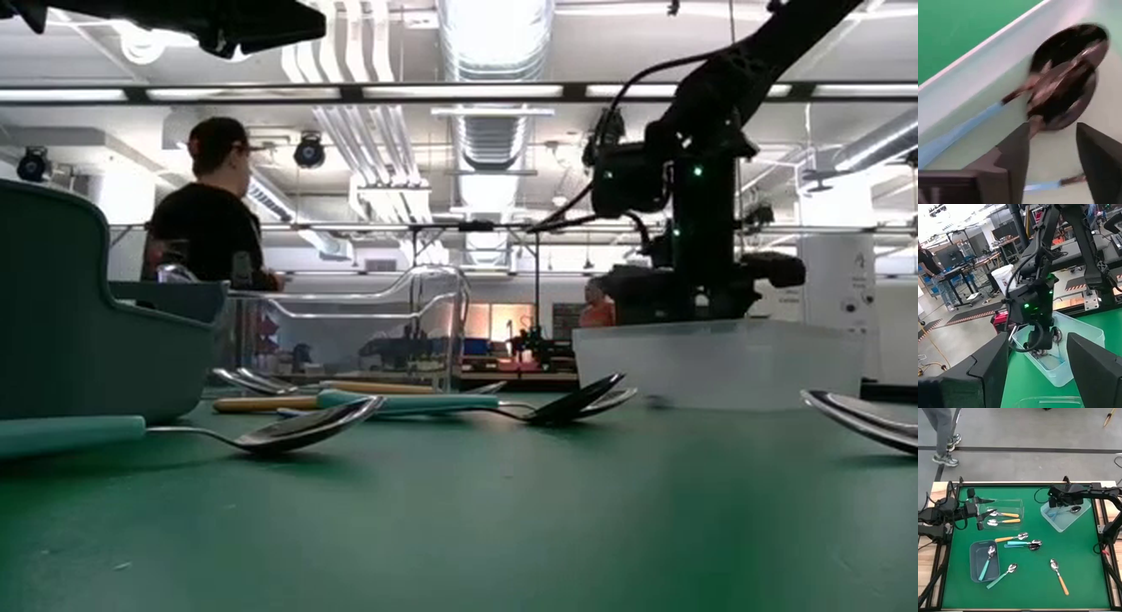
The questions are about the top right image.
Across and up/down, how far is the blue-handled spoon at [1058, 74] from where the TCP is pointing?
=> 0.1 cm to the right, 2.9 cm up.
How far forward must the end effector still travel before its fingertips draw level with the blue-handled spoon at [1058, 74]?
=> 2.5 cm.
